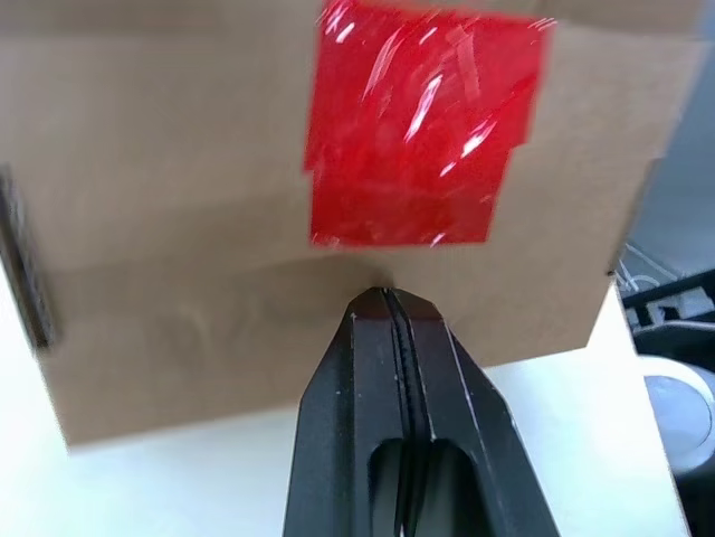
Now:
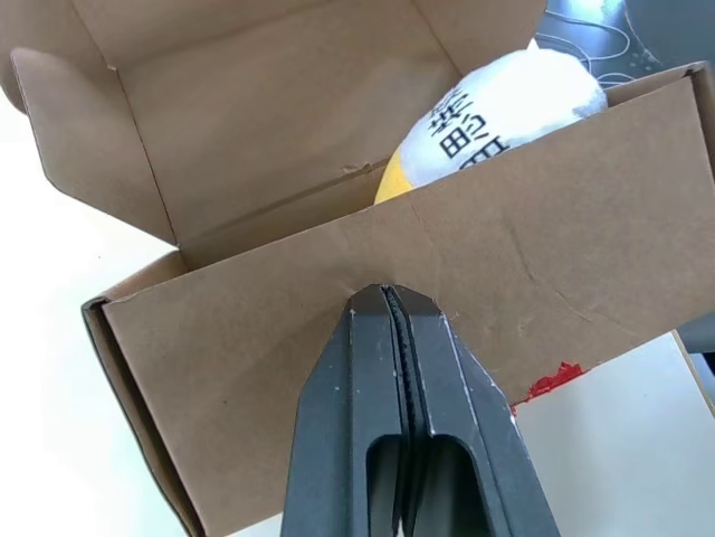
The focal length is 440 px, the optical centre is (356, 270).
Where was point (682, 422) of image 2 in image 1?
out of view
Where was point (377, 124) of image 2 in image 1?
hidden
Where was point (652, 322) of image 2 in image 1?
out of view
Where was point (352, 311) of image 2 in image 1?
on the gripper
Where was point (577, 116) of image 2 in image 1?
out of view
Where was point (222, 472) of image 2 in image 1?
out of view
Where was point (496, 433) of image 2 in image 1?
on the gripper
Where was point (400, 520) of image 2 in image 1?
on the gripper
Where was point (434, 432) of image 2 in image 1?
on the gripper
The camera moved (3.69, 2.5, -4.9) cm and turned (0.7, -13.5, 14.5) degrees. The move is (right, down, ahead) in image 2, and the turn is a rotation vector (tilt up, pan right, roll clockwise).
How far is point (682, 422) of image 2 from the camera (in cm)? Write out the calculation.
Match in image 1: out of view, so can't triangulate
Depth by eye ≈ 16.7 cm
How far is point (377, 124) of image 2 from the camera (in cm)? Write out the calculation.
Match in image 1: hidden, so can't triangulate
Depth by eye ≈ 22.5 cm
